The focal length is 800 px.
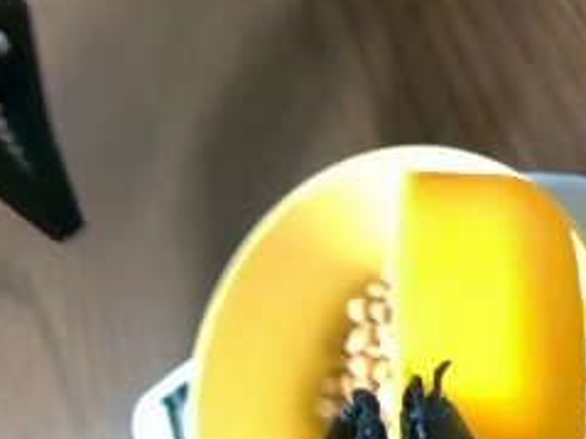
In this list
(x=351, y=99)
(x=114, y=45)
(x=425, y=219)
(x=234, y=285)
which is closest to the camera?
(x=425, y=219)

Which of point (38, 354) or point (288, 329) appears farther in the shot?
point (38, 354)

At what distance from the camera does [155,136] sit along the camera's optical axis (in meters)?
0.398

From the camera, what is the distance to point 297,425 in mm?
235

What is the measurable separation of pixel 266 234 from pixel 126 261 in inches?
6.80

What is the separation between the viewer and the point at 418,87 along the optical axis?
12.27 inches

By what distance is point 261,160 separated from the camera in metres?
0.351

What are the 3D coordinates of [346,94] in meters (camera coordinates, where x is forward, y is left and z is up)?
(0.333, -0.024, 0.053)

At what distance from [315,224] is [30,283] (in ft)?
0.795

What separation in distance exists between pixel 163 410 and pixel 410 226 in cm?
21.7

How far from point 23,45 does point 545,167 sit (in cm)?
17.6

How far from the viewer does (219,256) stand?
34.9 centimetres

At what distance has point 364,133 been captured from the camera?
0.321m

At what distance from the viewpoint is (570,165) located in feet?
0.863

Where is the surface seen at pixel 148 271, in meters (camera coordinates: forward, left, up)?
(0.373, 0.065, -0.023)

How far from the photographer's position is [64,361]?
15.34 inches

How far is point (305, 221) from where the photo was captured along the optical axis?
227mm

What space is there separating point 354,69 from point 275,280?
0.133m

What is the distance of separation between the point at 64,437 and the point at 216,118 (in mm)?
160

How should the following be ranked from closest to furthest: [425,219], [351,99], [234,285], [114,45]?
[425,219] → [234,285] → [351,99] → [114,45]

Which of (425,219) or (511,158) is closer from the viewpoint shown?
(425,219)

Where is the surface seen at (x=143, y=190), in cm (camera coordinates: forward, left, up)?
(39.2, 7.0, 1.5)

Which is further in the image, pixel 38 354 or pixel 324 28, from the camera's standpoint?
pixel 38 354
